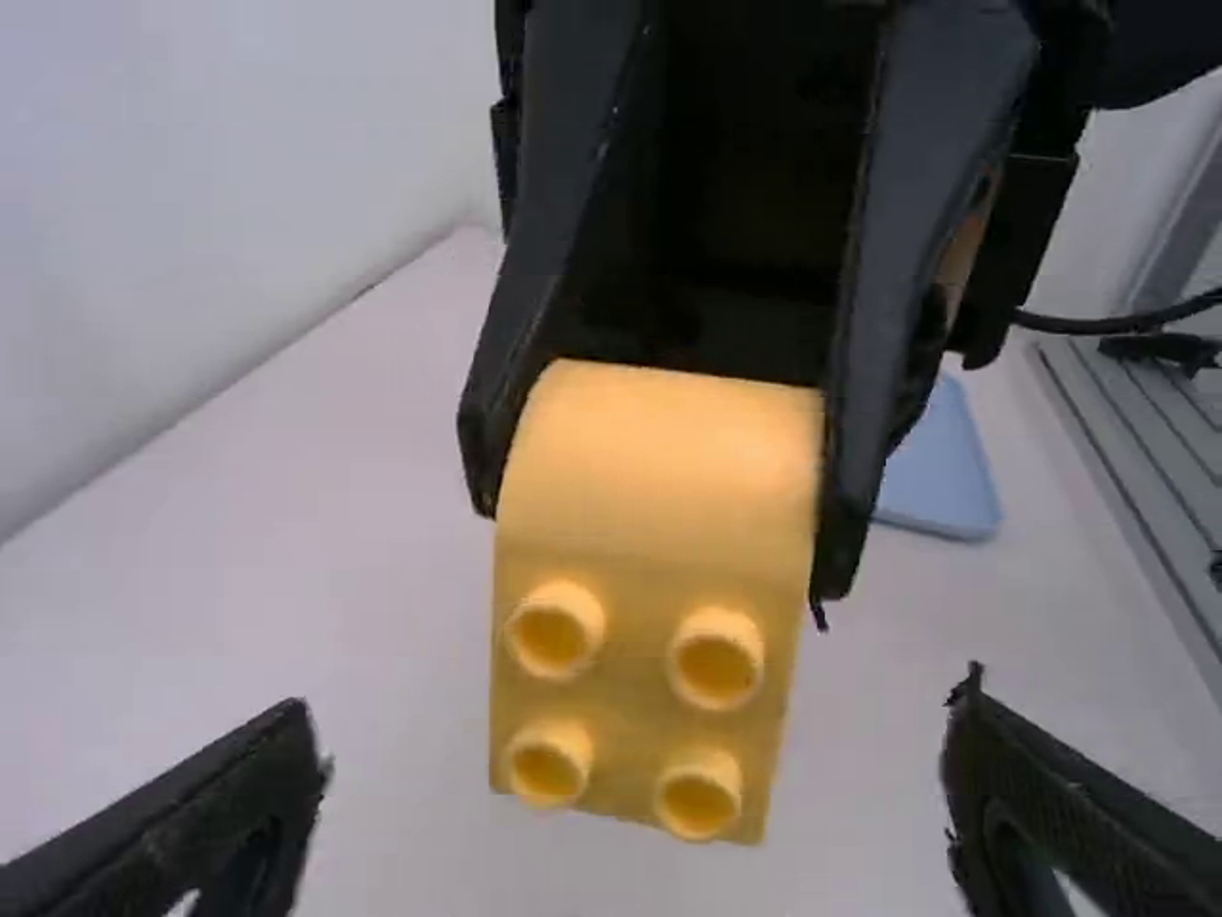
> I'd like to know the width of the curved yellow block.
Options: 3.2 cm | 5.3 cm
3.2 cm
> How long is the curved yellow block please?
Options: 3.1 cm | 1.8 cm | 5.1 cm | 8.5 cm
5.1 cm
